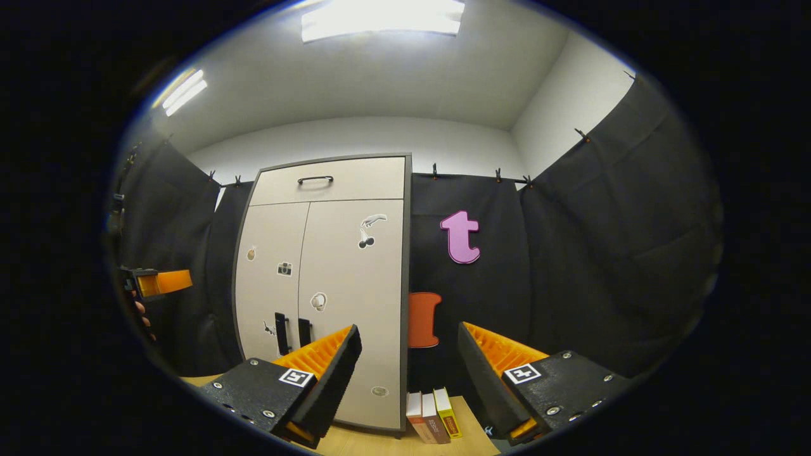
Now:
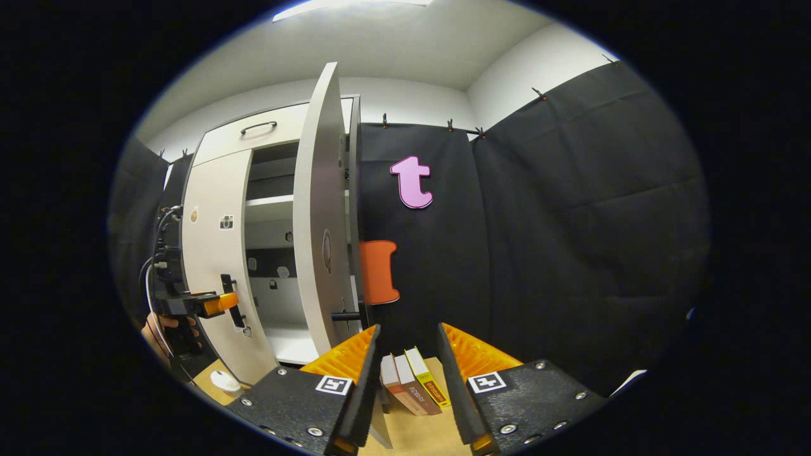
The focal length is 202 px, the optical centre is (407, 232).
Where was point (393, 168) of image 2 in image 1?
[443, 223]
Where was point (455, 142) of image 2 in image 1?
[504, 193]
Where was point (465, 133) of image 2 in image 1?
[513, 182]
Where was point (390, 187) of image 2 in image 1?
[439, 242]
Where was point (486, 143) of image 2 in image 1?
[534, 193]
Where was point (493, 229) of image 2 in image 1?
[537, 282]
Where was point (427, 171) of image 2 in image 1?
[476, 226]
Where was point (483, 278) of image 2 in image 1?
[522, 330]
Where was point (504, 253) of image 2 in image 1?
[545, 306]
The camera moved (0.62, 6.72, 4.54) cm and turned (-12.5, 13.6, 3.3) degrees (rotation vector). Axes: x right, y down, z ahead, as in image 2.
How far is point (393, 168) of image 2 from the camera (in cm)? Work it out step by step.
Match in image 1: (443, 223)
Lens distortion: too large to triangulate
Estimated depth ≈ 89.5 cm
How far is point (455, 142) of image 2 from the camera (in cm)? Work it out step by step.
Match in image 1: (504, 193)
Lens distortion: too large to triangulate
Estimated depth ≈ 100.4 cm
